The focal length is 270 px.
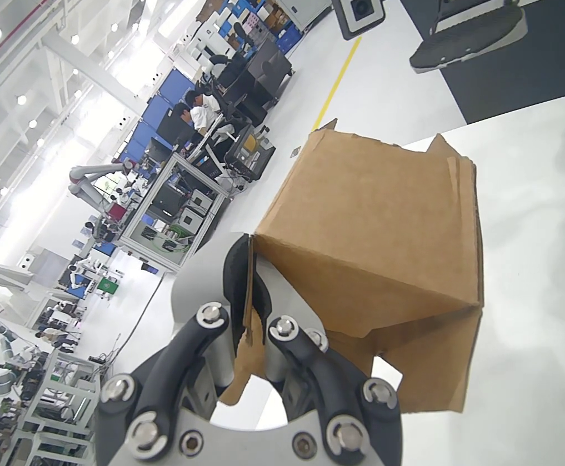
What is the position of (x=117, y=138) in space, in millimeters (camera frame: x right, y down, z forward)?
(-4904, -2857, 7544)

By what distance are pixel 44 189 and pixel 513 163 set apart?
386.41 inches

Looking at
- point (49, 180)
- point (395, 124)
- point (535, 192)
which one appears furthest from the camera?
point (49, 180)

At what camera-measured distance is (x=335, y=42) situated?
3776mm

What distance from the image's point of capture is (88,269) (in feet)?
21.963

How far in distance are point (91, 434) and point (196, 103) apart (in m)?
4.770

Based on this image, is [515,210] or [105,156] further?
[105,156]

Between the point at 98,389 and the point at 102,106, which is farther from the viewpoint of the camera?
the point at 102,106

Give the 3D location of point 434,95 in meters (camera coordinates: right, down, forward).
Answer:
(0.940, -0.855, 1.802)

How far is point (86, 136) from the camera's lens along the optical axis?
7.302 m

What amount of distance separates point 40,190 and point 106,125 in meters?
2.731

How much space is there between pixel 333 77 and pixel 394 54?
83.1 cm

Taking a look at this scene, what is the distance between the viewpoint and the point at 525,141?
0.474m

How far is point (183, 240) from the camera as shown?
9.963ft

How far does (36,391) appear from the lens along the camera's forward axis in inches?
97.61

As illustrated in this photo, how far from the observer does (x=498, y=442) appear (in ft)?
0.941

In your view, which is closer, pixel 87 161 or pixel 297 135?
pixel 297 135

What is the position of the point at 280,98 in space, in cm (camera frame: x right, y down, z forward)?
(-4.1, -209.6, 432.7)

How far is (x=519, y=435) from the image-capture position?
27.8 cm

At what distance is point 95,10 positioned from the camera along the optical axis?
6785 millimetres

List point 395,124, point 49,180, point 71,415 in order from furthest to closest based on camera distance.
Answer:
point 49,180 → point 71,415 → point 395,124

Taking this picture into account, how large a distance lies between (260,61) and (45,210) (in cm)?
744.3

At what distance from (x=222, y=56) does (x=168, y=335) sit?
13.154ft
